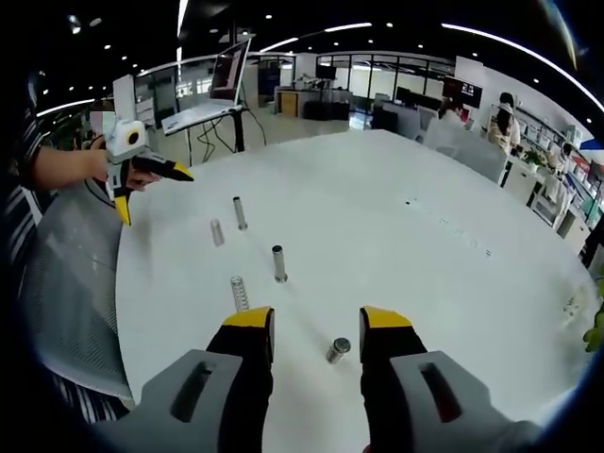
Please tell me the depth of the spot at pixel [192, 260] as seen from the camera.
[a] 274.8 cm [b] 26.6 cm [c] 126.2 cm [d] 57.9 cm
b

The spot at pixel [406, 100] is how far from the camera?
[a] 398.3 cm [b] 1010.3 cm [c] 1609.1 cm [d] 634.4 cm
a

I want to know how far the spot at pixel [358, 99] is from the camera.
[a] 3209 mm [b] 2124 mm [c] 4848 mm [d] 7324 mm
c

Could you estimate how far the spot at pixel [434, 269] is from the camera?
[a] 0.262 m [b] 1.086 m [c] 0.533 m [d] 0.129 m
a

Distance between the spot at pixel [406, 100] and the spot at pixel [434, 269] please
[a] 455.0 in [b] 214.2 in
b

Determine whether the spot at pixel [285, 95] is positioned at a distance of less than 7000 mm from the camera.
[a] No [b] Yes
b

